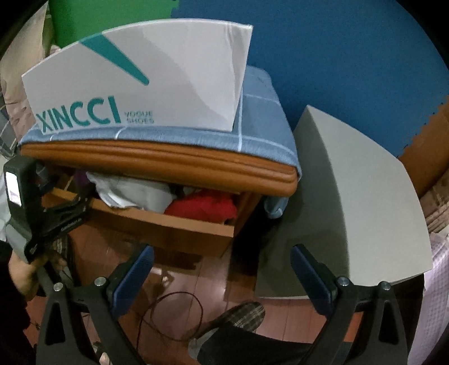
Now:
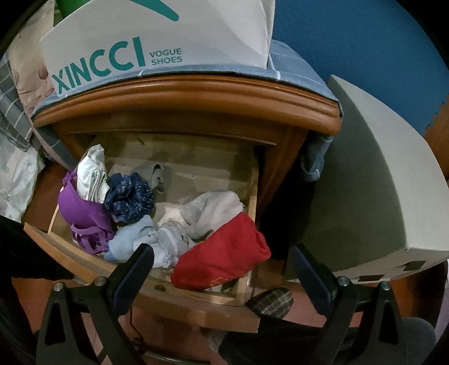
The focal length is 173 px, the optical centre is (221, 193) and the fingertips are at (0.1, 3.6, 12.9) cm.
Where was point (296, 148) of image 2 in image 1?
[257, 198]
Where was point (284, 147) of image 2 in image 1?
[246, 198]
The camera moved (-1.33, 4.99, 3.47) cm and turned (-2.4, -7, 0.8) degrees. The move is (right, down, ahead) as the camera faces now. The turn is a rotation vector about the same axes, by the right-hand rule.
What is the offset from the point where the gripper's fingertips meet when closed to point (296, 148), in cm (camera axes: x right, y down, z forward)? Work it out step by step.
Same point in image 1: (257, 198)
Lens distortion: too large to triangulate
Estimated depth ≈ 19.5 cm
Right of the camera ≈ 9.3 cm
Down from the camera ≈ -5.6 cm
Offset = (right, down, depth) - fingertips = (9.3, -5.6, 19.5) - (0.1, 3.6, 12.9) = (9.2, -9.2, 6.6) cm
Would the fingertips close on that exact spot? no
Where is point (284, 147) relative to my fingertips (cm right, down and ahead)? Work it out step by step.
Same point in image 1: (246, 198)
Lens distortion: too large to triangulate
Estimated depth ≈ 19.9 cm
Right of the camera ≈ 7.8 cm
Down from the camera ≈ -5.7 cm
Offset = (right, down, depth) - fingertips = (7.8, -5.7, 19.9) - (0.1, 3.6, 12.9) = (7.7, -9.3, 7.0) cm
Would the fingertips close on that exact spot? no
